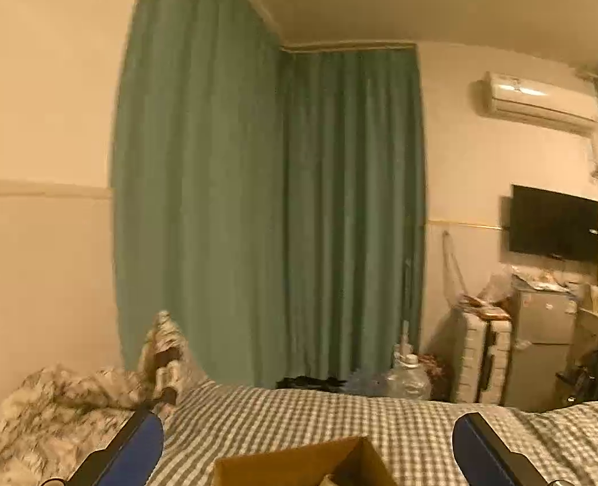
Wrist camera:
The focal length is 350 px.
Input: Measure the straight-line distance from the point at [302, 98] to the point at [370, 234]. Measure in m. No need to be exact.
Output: 1.1 meters
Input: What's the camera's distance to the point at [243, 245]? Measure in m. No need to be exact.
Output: 1.7 meters
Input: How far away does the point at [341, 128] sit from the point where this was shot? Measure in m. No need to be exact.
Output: 2.4 meters
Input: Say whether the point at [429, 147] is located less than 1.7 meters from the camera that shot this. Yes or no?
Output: No
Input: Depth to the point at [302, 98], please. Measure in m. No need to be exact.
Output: 2.5 meters
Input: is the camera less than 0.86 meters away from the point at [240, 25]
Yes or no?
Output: No
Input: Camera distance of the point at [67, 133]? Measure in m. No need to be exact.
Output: 0.7 meters
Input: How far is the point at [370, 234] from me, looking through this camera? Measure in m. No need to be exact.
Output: 2.3 meters
